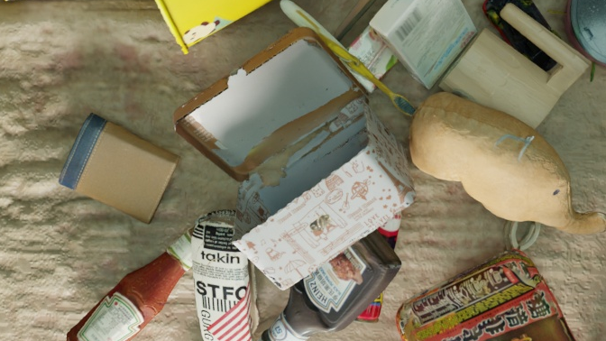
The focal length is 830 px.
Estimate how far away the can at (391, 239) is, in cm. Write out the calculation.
Endpoints: (394, 216), (369, 322)
Real size ≈ 11.9 cm
Size in the image = sqrt((394 - 369)^2 + (322 - 216)^2) = 109 px
Depth = focal length * real size / size in the image = 830 * 11.9 / 109 = 90.6 cm
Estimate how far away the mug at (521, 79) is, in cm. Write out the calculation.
Endpoints: (514, 4), (446, 91)
Real size ≈ 11.5 cm
Size in the image = sqrt((514 - 446)^2 + (91 - 4)^2) = 110 px
Depth = focal length * real size / size in the image = 830 * 11.5 / 110 = 86.8 cm
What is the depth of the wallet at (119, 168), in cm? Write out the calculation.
Endpoints: (72, 146), (165, 190)
Real size ≈ 11.6 cm
Size in the image = sqrt((165 - 72)^2 + (190 - 146)^2) = 103 px
Depth = focal length * real size / size in the image = 830 * 11.6 / 103 = 93.5 cm
